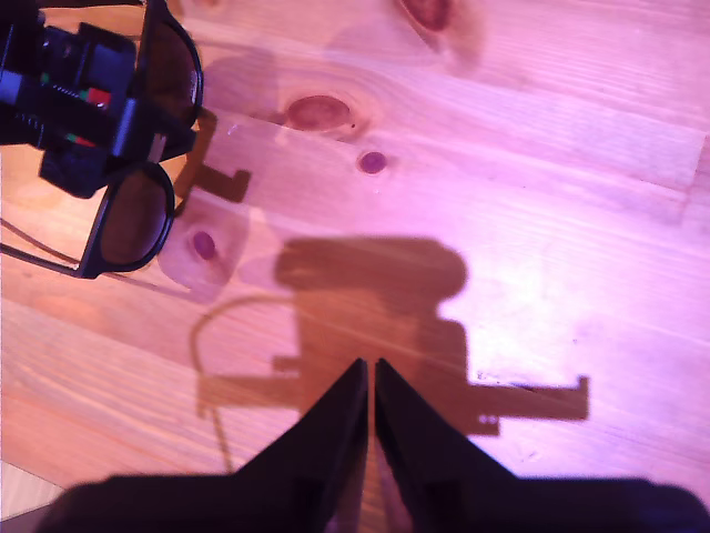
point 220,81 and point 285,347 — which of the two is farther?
point 220,81

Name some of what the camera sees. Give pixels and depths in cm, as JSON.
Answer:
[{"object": "lenses", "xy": [132, 217], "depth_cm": 25.4}]

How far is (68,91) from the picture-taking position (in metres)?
0.17

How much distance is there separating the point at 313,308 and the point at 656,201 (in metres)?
0.17

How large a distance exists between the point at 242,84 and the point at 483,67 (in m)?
0.13

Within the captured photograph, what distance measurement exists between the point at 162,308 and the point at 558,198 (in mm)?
214

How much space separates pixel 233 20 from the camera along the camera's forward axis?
11.13 inches

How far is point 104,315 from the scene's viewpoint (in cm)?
28.1

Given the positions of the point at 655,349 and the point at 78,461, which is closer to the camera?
the point at 655,349

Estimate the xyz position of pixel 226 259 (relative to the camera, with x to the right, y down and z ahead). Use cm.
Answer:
(-7.3, -0.5, 27.1)

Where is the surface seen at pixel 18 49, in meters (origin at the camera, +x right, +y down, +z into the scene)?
(-0.119, -0.076, 0.172)

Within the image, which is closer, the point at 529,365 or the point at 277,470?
the point at 277,470

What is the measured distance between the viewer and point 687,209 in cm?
23.3

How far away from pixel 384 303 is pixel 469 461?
172 mm

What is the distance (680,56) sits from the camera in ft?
0.79

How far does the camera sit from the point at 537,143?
248 millimetres

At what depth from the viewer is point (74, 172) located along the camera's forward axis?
194 millimetres

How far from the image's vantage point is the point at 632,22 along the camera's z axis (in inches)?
9.65
